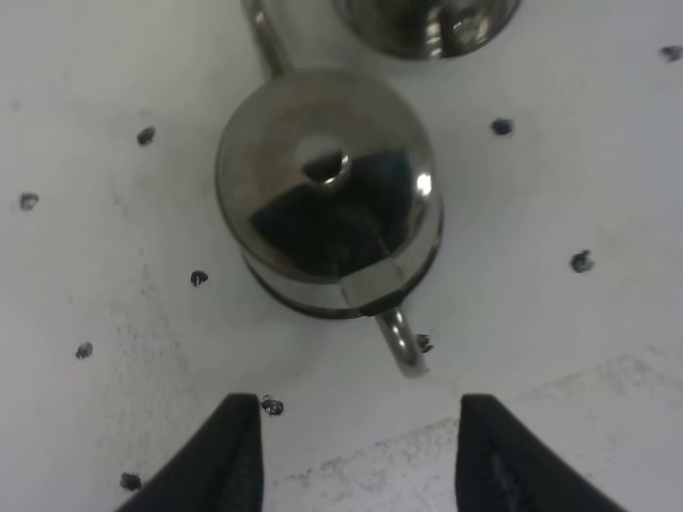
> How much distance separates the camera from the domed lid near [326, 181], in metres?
About 0.211 metres from the camera.
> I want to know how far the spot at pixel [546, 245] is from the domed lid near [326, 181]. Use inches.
5.3 inches
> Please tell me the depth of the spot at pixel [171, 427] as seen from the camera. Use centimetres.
Approximately 30.2 centimetres.
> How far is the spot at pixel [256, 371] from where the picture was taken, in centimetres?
Roughly 30.2 centimetres.
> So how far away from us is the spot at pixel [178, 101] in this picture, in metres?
The camera is 0.318 metres from the spot at pixel [178, 101].
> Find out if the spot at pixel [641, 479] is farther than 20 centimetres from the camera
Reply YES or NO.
YES
